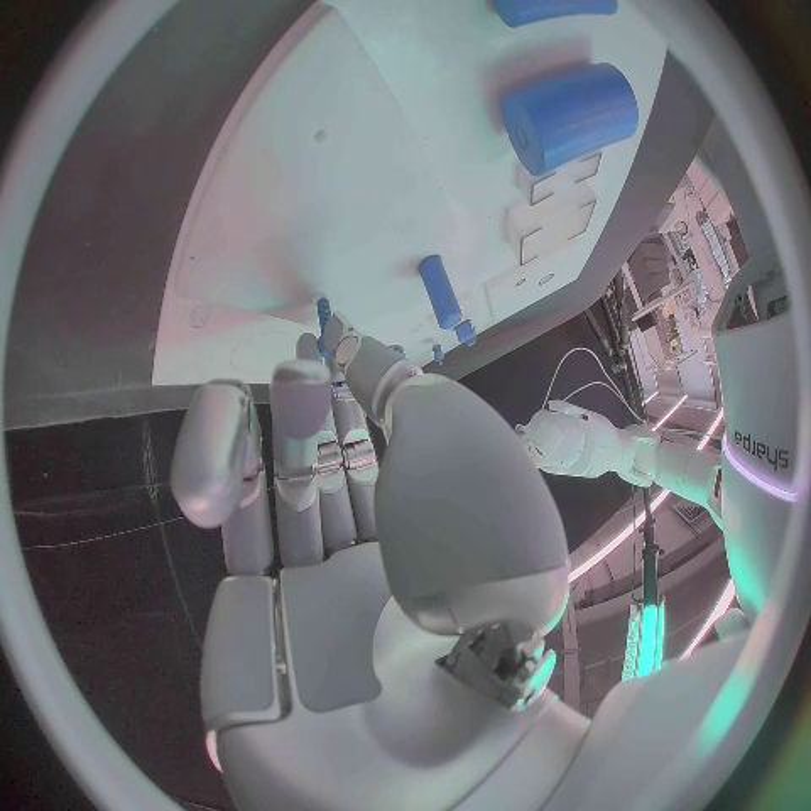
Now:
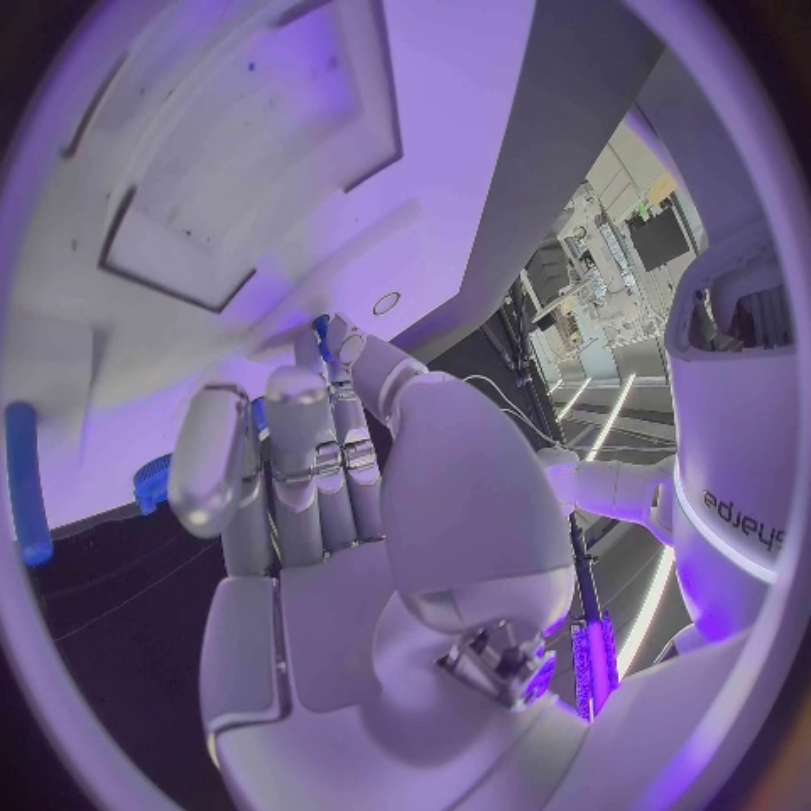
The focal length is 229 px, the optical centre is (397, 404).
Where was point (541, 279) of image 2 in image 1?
[642, 274]
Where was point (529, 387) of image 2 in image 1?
[624, 375]
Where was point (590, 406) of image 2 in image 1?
[682, 427]
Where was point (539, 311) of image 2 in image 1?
[640, 309]
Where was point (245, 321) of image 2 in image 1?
[499, 271]
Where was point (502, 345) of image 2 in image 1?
[602, 331]
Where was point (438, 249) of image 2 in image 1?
[575, 252]
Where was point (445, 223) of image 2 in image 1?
[582, 241]
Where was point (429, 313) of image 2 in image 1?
[558, 290]
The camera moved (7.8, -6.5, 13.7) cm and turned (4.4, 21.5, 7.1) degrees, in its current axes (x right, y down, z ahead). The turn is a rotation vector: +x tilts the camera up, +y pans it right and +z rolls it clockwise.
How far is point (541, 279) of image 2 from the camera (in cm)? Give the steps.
Same point in image 1: (642, 274)
Lens distortion: too large to triangulate
Depth ≈ 142.0 cm
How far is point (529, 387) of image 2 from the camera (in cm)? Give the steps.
Same point in image 1: (624, 375)
Lens distortion: too large to triangulate
Depth ≈ 64.7 cm
